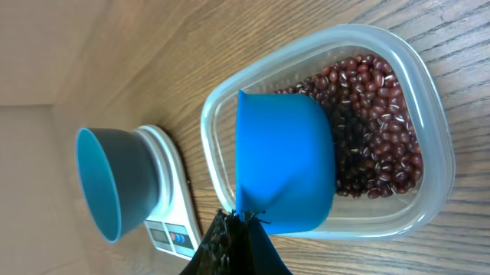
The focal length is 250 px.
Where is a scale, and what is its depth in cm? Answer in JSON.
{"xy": [171, 222], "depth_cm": 38.5}
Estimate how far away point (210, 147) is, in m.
0.208
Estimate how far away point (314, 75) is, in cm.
17.5
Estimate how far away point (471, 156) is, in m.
0.150
